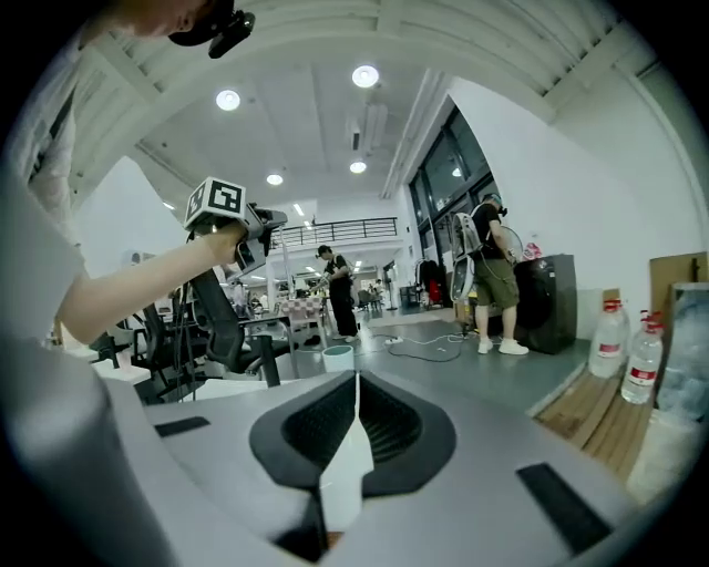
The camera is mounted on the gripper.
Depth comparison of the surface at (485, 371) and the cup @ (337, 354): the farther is the surface at (485, 371).
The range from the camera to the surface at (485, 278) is 4.5 ft.
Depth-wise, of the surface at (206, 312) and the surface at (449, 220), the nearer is the surface at (206, 312).
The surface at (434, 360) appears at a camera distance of 5.1 ft.
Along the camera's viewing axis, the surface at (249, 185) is 17.9 ft out.
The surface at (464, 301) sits 8.1 ft from the camera.
